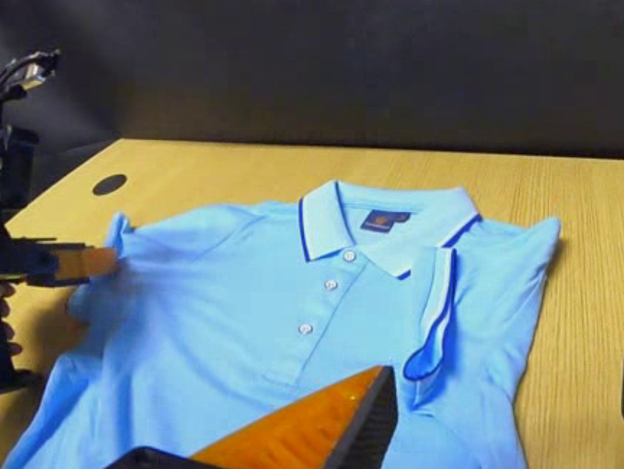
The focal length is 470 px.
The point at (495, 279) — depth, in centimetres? From where the picture was taken, the point at (495, 279) is about 31.3 centimetres away.
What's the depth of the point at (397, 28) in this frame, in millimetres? The point at (397, 28) has a depth from the camera of 420 millimetres.
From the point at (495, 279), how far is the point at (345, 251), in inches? From the point at (495, 279) to the point at (345, 251) it is 5.1 inches.
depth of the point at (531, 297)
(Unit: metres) In camera coordinates, the point at (531, 297) has a depth of 0.288 metres.
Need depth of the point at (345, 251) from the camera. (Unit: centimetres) The point at (345, 251) is at a depth of 39.1 centimetres.
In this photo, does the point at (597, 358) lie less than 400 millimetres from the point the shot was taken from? yes
